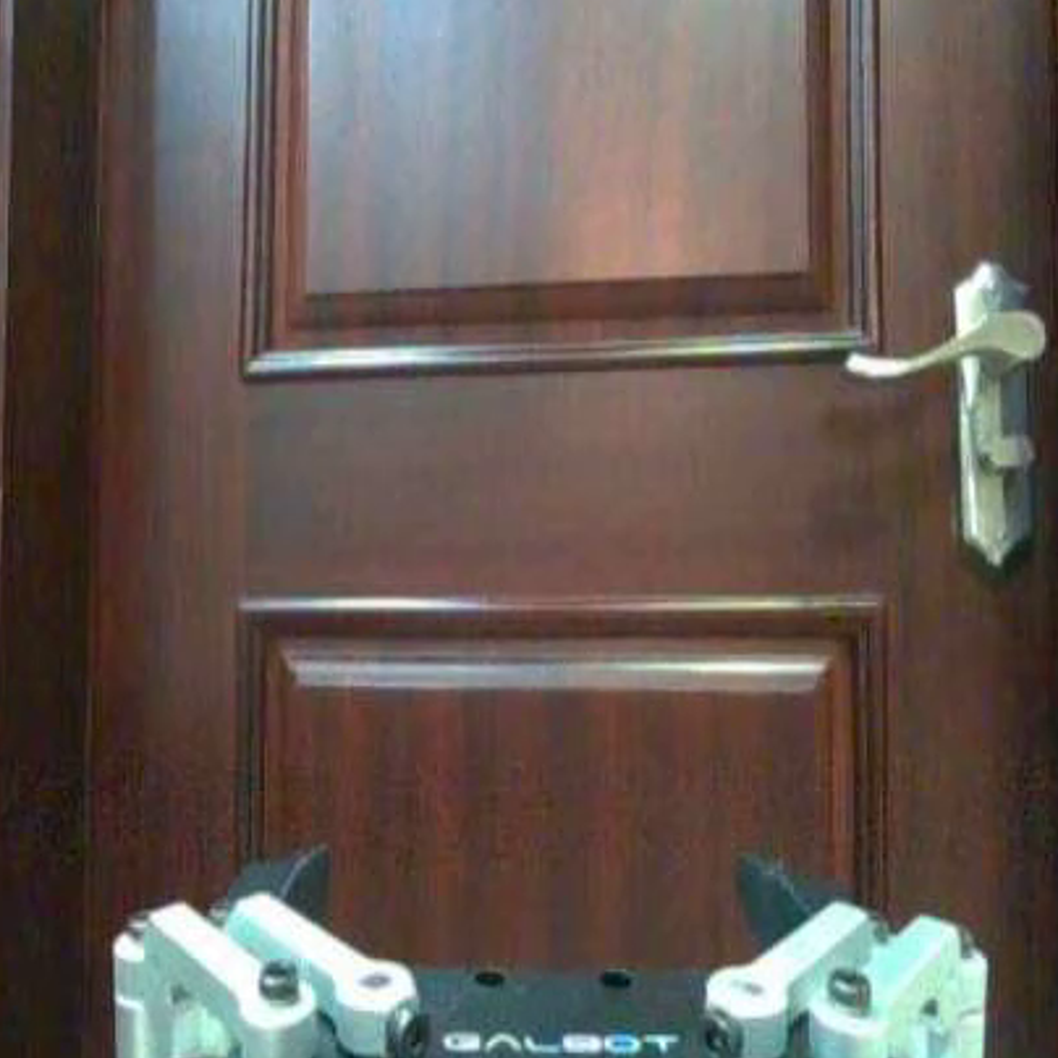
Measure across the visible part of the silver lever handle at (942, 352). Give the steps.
Real size ~ 11.6 cm
Edges: (853, 372), (1044, 330)
Size in pixels = sqrt((1044 - 853)**2 + (372 - 330)**2) = 196 px
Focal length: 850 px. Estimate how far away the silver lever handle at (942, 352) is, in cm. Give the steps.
Depth = focal length * real size / size in pixels = 850 * 11.6 / 196 = 50.3 cm
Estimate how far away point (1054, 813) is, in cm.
54.5
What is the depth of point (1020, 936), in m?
0.545
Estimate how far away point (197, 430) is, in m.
0.630
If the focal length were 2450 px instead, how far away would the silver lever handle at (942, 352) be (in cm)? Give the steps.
Depth = focal length * real size / size in pixels = 2450 * 11.6 / 196 = 145.0 cm
